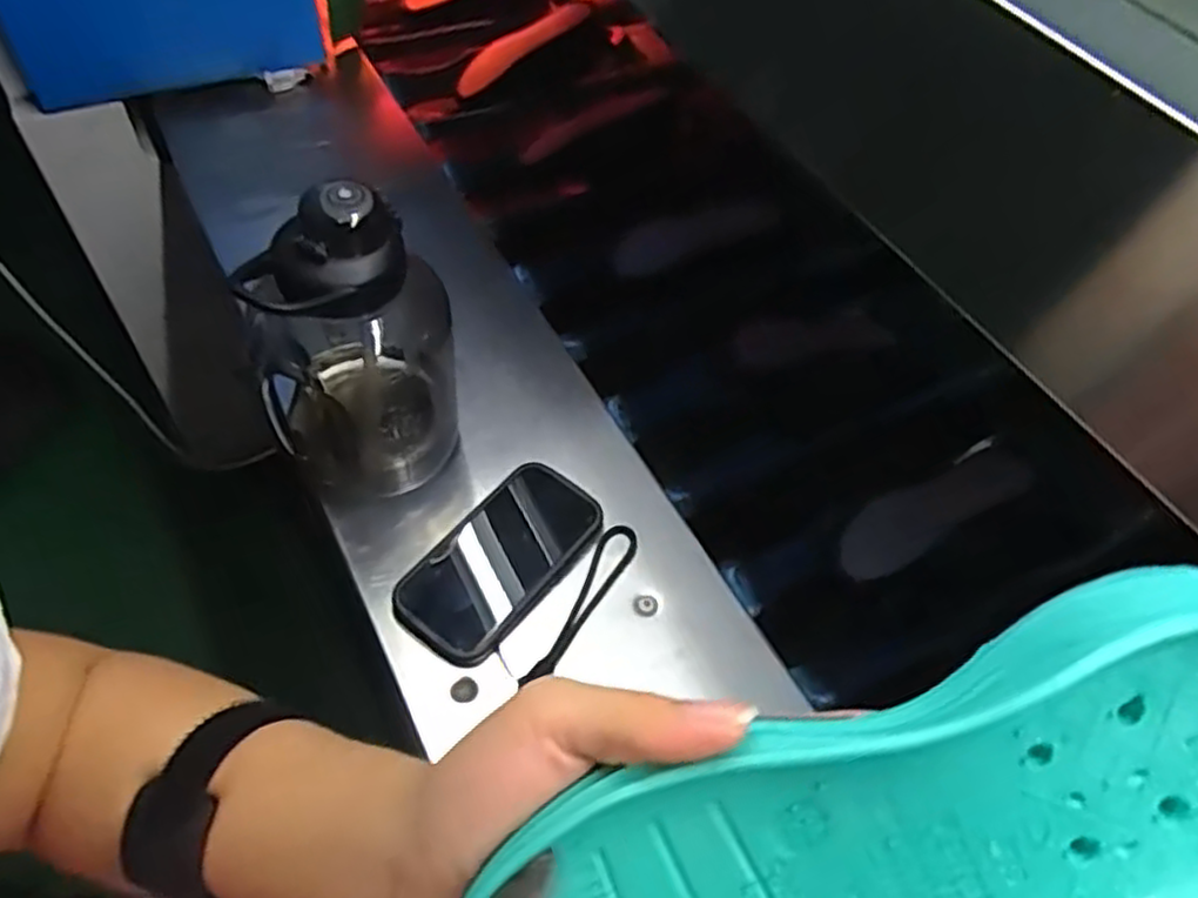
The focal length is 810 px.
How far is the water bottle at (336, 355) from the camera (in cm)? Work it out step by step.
Endpoints: (312, 185), (402, 495)
Real size ≈ 21.4 cm
Size in the image = √((402 - 312)² + (495 - 185)²) = 323 px
Distance from the camera = focal length · real size / size in the image = 810 · 21.4 / 323 = 53.7 cm
